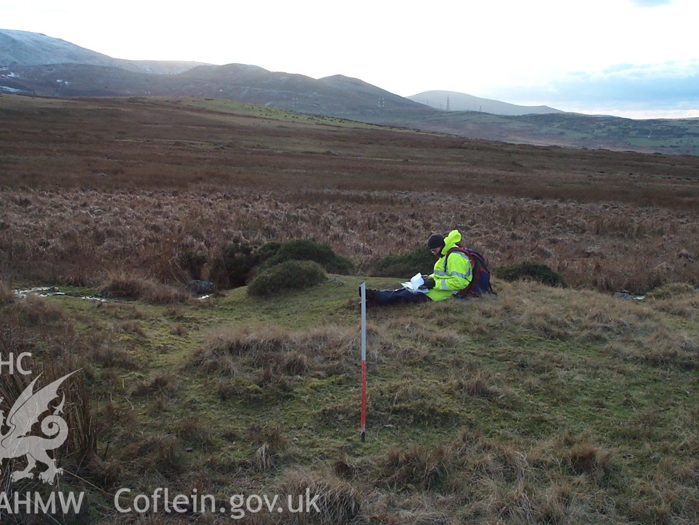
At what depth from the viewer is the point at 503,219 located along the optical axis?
23.3m

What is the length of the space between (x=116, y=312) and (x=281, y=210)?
1485cm

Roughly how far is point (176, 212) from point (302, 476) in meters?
16.7

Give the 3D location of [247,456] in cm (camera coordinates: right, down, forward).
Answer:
(-83, 159, 442)

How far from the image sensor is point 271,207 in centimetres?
2263

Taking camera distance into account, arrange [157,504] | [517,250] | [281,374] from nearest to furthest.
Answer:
[157,504] < [281,374] < [517,250]

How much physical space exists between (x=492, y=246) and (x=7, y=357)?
49.3ft

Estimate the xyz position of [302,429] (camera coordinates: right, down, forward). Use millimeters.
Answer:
(-426, 1507, 4880)

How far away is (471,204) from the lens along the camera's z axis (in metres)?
27.9

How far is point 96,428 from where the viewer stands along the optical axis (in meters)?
4.29

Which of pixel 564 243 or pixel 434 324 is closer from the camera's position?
pixel 434 324

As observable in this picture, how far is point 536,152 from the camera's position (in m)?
68.2

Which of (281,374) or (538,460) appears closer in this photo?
(538,460)

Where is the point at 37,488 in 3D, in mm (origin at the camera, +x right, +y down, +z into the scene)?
(-2111, 1524, 3636)

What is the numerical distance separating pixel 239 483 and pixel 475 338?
13.3 ft

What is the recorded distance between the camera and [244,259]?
11.8m

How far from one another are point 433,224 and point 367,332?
14.4 meters

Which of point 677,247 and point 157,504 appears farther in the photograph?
point 677,247

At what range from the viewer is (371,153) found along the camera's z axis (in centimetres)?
5523

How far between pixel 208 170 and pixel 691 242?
2474cm

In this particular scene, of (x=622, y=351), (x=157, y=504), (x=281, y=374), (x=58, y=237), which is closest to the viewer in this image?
(x=157, y=504)

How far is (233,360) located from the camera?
19.8 ft

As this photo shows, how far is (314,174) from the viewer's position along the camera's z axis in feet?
118
